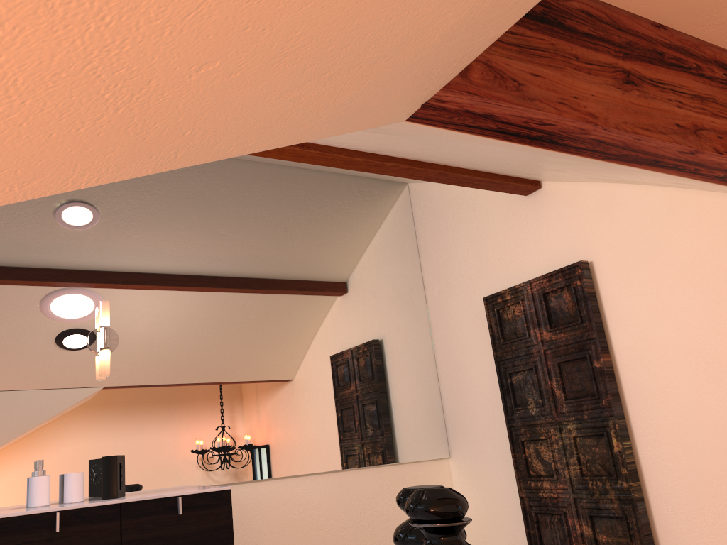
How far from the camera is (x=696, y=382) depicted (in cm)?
227

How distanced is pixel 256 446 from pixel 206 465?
0.83ft

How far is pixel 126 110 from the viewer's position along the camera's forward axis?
503 mm

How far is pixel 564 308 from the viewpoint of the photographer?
8.92 feet

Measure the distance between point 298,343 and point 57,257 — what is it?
119cm

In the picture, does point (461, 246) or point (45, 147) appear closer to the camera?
point (45, 147)

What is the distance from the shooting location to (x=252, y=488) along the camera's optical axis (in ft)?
9.62

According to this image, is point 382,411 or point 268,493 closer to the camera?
point 268,493

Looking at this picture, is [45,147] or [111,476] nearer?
[45,147]

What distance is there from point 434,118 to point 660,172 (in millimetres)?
744

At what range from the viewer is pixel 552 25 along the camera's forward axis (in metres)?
1.37

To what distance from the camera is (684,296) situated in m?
2.31

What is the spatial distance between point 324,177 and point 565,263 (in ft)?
4.95

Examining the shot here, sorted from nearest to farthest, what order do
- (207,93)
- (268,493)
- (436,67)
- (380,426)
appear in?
(207,93)
(436,67)
(268,493)
(380,426)

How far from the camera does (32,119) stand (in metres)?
0.43

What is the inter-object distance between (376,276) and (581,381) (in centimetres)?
137

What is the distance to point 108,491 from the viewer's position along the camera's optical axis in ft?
7.98

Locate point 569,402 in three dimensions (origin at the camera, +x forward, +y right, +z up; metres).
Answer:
(2.69, 0.88, -0.45)

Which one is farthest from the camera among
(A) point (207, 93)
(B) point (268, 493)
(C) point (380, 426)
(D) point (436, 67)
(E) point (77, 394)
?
(C) point (380, 426)

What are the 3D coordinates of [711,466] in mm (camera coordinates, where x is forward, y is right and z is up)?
(2220, 1226, -596)

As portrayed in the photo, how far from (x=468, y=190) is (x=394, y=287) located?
691 mm

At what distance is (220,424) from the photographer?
292 cm

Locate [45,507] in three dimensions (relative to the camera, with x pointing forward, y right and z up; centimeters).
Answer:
(234, -118, -78)
